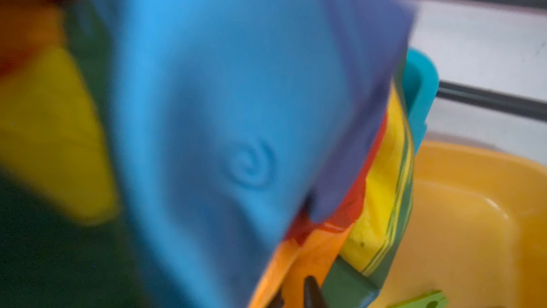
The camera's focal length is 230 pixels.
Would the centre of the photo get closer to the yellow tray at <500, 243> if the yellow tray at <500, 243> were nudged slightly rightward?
No.
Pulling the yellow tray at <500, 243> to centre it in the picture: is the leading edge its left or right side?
Left.
